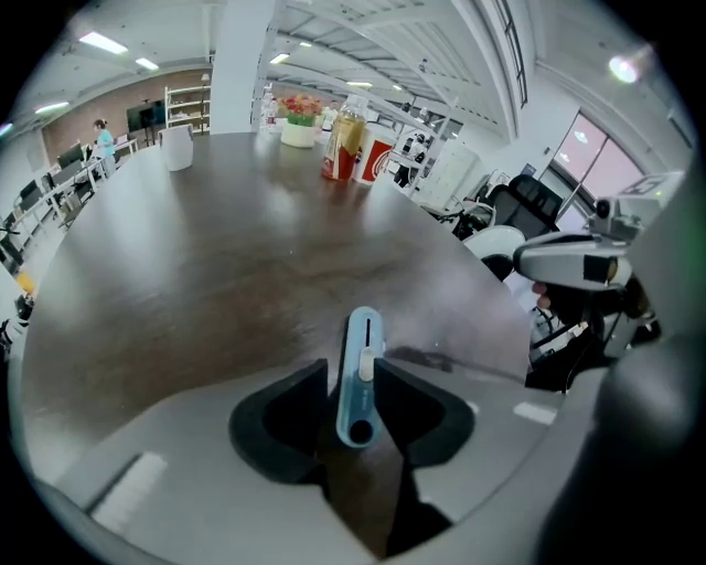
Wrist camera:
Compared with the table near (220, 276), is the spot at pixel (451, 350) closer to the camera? no
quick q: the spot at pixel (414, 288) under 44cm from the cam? yes
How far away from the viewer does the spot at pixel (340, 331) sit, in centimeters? 13.7
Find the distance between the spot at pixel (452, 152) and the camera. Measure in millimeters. 3329
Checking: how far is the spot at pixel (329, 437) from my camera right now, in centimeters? 9.8
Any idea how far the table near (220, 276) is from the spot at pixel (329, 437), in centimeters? 16.3
